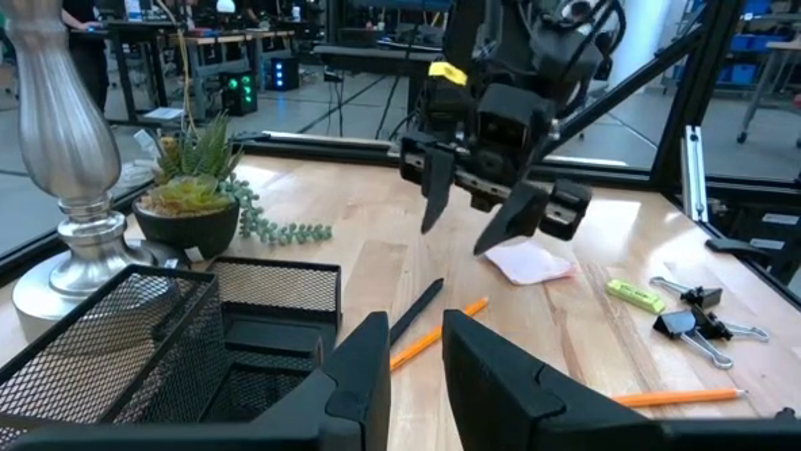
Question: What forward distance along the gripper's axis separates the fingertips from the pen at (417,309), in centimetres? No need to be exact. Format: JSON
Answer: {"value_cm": 24}

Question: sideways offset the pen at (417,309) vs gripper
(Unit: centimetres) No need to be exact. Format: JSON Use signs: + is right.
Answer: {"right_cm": 3}

